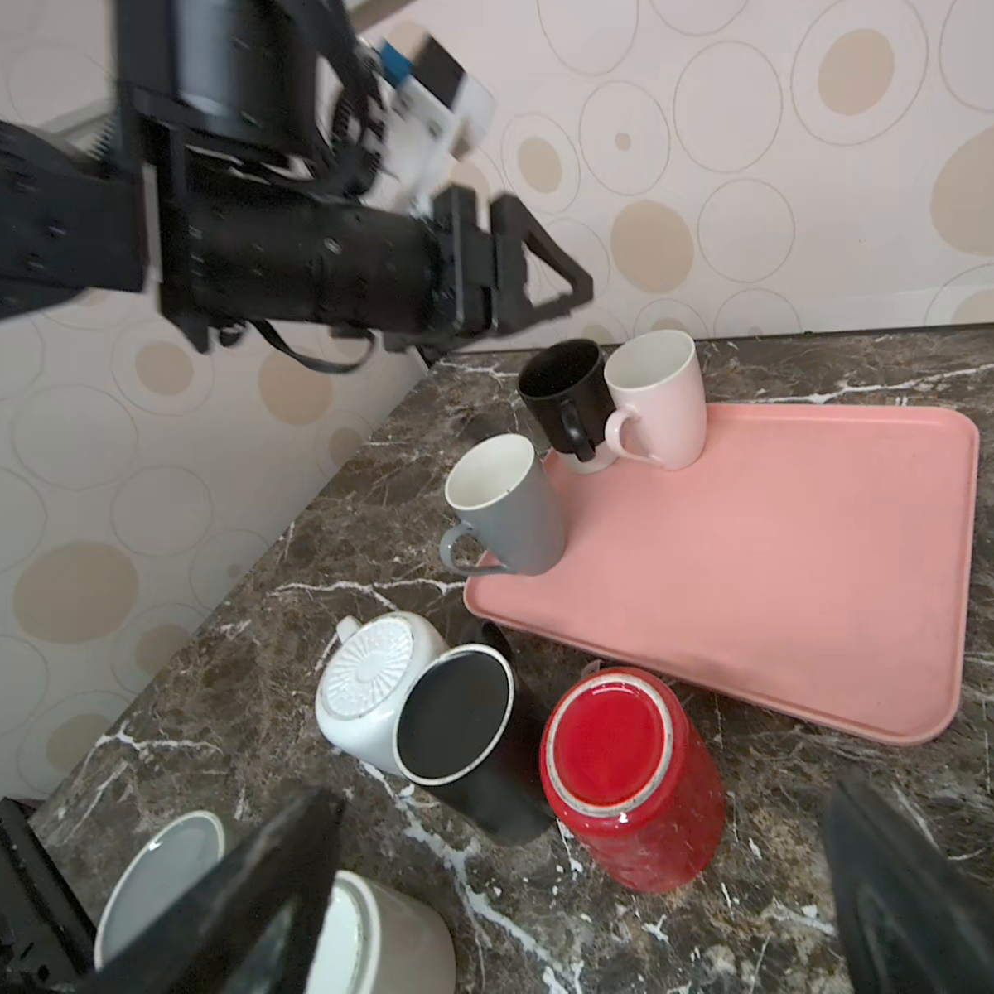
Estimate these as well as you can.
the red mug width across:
8 cm
